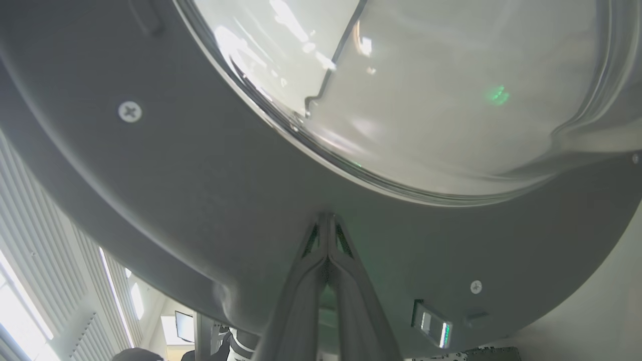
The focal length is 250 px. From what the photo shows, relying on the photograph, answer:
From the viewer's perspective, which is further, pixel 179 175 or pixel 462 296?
pixel 462 296

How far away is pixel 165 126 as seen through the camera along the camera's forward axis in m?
0.092

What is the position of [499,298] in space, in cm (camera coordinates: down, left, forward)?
(6.6, -10.2, 13.7)

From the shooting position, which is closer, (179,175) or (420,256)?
(179,175)

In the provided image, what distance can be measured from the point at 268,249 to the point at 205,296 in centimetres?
3.1

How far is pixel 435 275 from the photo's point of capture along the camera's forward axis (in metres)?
0.123

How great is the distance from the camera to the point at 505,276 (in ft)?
0.447

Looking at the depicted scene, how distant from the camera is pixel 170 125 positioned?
0.092 m

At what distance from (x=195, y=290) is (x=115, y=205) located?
4.5cm

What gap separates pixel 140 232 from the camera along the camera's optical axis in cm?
9.5

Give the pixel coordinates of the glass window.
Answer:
[426, 90]

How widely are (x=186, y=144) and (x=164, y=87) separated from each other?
0.024 meters

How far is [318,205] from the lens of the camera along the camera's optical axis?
0.109 meters

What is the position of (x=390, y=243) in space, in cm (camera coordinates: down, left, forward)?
(3.0, -3.5, 11.9)

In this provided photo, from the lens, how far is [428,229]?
4.91 inches

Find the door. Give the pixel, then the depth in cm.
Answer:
[201, 200], 9.7 cm

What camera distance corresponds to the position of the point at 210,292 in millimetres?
102
